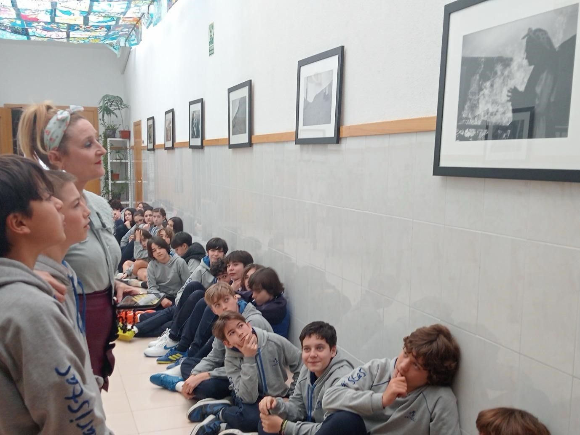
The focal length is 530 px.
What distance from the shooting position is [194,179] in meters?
7.11

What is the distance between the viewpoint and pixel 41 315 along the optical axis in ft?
3.54

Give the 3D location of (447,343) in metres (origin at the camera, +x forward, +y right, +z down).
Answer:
(2.27, 0.67, 0.54)

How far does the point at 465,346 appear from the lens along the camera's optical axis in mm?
2273

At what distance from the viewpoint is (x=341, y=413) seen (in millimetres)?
2468

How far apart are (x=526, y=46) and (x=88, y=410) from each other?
184cm

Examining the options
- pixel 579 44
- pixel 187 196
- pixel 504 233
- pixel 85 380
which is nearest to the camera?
pixel 85 380

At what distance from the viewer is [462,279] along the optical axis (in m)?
2.28

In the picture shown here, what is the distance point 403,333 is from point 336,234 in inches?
35.4

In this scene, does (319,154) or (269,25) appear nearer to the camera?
(319,154)

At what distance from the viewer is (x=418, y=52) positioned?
256cm

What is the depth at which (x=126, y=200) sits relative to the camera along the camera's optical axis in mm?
13235

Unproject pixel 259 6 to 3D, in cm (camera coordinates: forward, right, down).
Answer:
(476, -27, -189)

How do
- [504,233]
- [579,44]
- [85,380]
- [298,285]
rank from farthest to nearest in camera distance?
1. [298,285]
2. [504,233]
3. [579,44]
4. [85,380]

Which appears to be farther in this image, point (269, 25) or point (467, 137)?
point (269, 25)

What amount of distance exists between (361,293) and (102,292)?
1586 mm

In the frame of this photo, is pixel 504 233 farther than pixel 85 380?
Yes

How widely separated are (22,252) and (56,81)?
13828 mm

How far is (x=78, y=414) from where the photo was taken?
1124mm

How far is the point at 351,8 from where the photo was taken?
318 cm

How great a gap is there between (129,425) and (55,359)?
254 cm

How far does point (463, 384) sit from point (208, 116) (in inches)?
196

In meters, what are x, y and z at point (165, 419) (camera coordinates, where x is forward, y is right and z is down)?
(3.44, -0.80, 1.30)
